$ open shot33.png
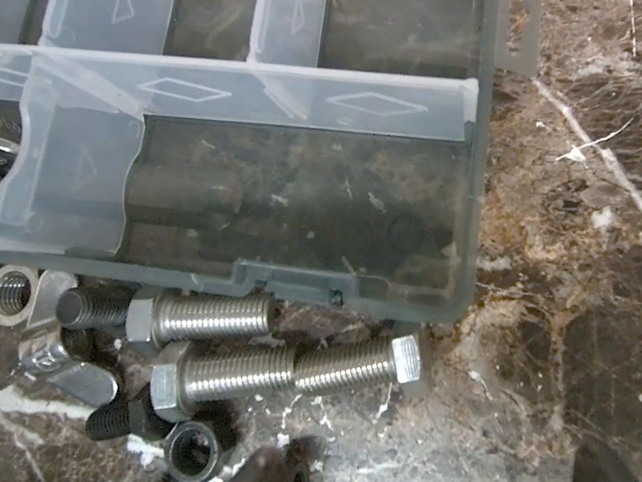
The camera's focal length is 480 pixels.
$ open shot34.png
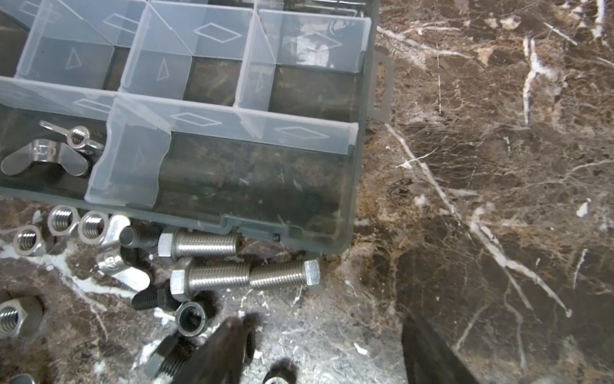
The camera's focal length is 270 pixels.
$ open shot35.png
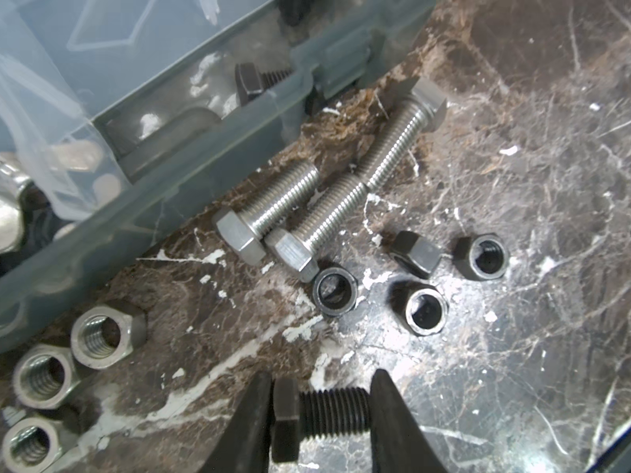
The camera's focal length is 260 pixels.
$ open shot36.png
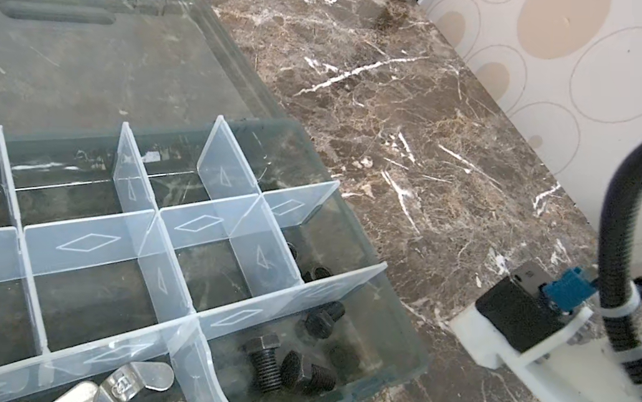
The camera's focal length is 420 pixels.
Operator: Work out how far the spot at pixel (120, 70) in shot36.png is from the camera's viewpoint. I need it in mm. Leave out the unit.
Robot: 349
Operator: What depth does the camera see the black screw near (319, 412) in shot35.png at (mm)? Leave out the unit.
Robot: 87
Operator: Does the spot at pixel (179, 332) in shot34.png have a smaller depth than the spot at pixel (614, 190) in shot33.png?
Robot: no
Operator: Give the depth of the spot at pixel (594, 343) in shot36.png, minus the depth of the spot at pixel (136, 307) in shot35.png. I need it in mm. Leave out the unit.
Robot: 114
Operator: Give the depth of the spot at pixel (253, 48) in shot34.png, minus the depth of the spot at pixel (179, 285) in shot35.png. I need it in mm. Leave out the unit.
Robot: 40
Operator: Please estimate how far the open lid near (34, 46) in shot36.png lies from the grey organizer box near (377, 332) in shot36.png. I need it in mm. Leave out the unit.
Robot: 342
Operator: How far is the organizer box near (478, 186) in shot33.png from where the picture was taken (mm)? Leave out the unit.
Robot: 140
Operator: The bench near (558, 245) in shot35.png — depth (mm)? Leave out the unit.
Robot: 139
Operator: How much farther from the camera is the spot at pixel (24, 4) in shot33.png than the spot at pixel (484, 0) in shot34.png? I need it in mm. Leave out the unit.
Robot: 49
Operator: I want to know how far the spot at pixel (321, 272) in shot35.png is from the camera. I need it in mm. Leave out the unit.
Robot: 118
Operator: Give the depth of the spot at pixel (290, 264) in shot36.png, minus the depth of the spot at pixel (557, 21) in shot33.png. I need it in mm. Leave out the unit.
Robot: 76
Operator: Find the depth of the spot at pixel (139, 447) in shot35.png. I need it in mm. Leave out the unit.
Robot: 122
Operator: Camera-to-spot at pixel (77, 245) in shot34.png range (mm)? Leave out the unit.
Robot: 219
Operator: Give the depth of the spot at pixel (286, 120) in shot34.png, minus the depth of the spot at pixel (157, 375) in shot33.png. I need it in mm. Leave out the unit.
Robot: -36
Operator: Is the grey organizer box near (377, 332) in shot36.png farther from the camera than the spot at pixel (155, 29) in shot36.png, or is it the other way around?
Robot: spot at pixel (155, 29) in shot36.png
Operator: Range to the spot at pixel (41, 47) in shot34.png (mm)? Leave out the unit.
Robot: 187
